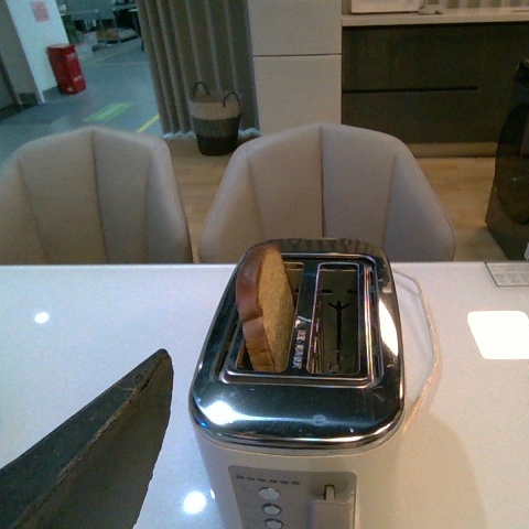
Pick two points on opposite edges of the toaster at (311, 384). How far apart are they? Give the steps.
Real size ≈ 14.7 cm
Endpoints: (192, 384), (403, 384)
Size in pixels = 403 − 192 = 211 px
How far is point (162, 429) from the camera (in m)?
0.094
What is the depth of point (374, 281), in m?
0.412
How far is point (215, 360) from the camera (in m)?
0.322
